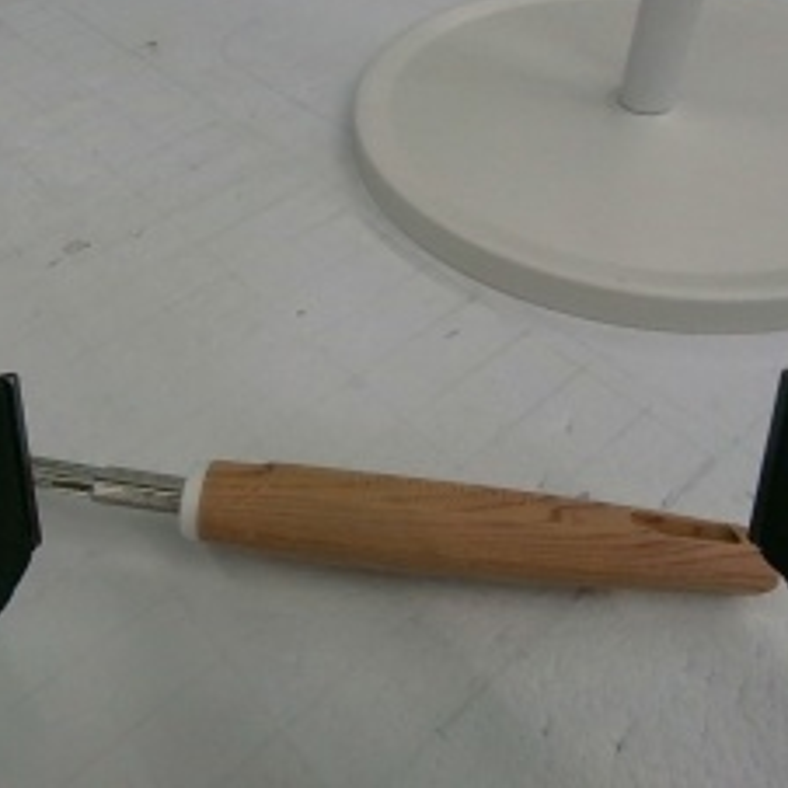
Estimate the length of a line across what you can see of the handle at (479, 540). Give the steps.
Physical span ≈ 1.9 cm
Endpoints: (475, 580), (485, 486)
Apparent span = √((485 - 475)² + (580 - 486)²) = 95 px
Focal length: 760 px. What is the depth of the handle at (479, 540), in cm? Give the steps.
Depth = focal length · physical span / apparent span = 760 · 1.9 / 95 = 15.2 cm
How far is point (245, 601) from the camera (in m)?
0.165
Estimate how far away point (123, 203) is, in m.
0.267
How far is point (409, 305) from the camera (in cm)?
22.3
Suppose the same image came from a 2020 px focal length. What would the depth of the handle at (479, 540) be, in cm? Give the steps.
Depth = focal length · physical span / apparent span = 2020 · 1.9 / 95 = 40.4 cm
